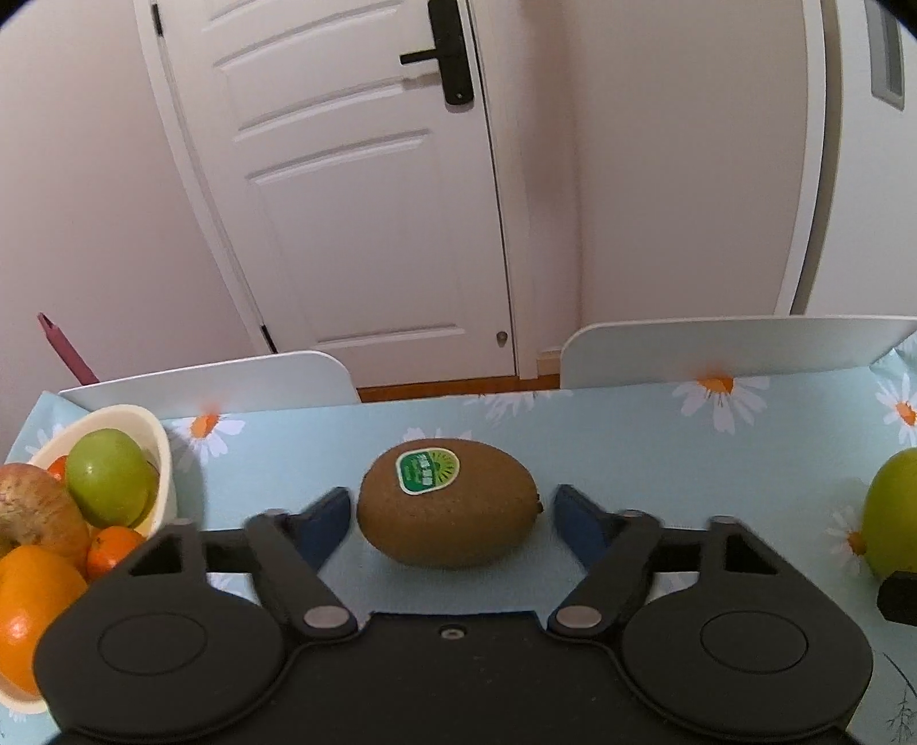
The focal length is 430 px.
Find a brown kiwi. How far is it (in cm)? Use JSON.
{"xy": [475, 518], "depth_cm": 12.6}
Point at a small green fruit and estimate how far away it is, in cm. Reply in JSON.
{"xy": [109, 474], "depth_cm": 15.7}
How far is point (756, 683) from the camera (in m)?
0.04
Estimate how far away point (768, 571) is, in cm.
6.3
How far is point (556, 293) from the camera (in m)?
1.13
